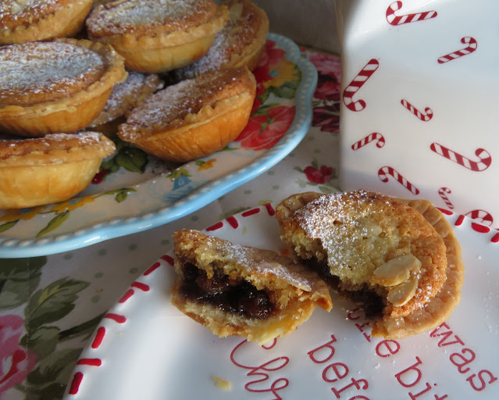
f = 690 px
### How much more distant from the viewpoint is the spot at pixel (254, 122) than the mincemeat filling at (225, 293)? [centimetres]
7.5cm

### From where the camera is, is the spot at pixel (83, 146) the more distant one compared to the halved mince pie at (379, 255)? Answer yes or no.
yes

### From where this photo was taken, how far away is the sliced almond at (396, 270)? [centimetres]
22.8cm

### What distance separates the spot at pixel (210, 319) from the camera? [centimetres]
23.3cm

### need distance the mincemeat filling at (225, 293) to the sliced almond at (396, 270)
[centimetres]
5.9cm

### quick q: the spot at pixel (377, 83) under 40cm from the cam? Answer yes or no.
yes

### How far does the halved mince pie at (379, 255) sit from the spot at pixel (210, 319)? [centimetres]
6.1cm

### How far apart are the spot at pixel (83, 146) and the spot at pixel (377, 83) in real space, point to point? [centimetres]
11.6cm

